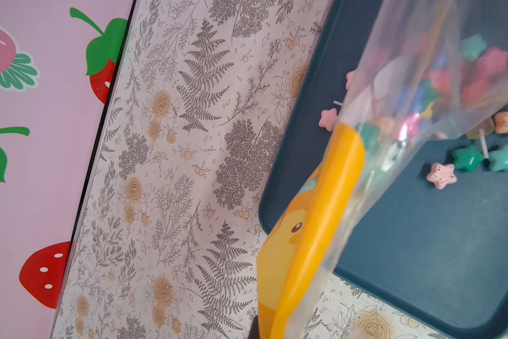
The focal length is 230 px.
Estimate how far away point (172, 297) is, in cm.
36.5
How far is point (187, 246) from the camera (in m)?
0.352
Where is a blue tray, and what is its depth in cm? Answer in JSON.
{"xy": [451, 252], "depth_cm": 22.5}
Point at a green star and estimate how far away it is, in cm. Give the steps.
Position in the image: (468, 156)
Edge pixels: (464, 147), (472, 171)
Size in the image = sqrt((472 - 464)^2 + (171 - 147)^2) = 25 px
Actual size ≈ 2.3 cm
Distance from the camera = focal length * actual size / size in the image = 230 * 2.3 / 25 = 21.2 cm
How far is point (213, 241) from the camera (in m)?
0.334
